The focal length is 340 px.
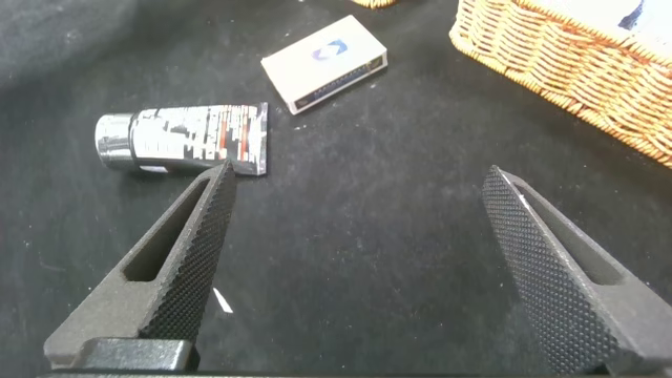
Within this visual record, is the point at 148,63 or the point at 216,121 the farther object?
the point at 148,63

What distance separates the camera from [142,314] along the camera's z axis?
0.071 metres

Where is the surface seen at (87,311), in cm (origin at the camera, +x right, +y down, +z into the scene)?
(-5.2, 2.5, 7.2)

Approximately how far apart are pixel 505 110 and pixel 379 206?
0.124 meters

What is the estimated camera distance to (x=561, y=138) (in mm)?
241

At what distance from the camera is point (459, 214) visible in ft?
0.750

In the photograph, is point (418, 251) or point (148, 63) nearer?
point (418, 251)

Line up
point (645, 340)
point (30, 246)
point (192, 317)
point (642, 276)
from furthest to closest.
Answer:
point (30, 246) > point (642, 276) > point (192, 317) > point (645, 340)

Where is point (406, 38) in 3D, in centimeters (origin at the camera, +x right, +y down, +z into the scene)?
(6.8, -14.3, 31.4)

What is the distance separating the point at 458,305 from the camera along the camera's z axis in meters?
0.203

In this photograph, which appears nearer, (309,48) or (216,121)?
(216,121)

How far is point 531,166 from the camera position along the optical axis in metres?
0.235

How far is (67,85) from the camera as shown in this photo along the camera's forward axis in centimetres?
36.7

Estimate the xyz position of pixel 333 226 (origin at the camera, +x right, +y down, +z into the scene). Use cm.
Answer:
(0.0, 2.3, 24.0)

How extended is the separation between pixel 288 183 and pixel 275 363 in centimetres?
12.5

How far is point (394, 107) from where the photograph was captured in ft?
0.916

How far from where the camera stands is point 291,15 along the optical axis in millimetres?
361

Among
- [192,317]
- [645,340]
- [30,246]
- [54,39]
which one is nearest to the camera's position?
[645,340]

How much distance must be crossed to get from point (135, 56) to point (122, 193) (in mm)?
179

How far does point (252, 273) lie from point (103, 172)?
0.178 m

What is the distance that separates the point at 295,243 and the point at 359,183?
64 mm

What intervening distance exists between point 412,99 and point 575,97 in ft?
0.377

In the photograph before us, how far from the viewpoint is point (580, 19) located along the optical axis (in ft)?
0.667
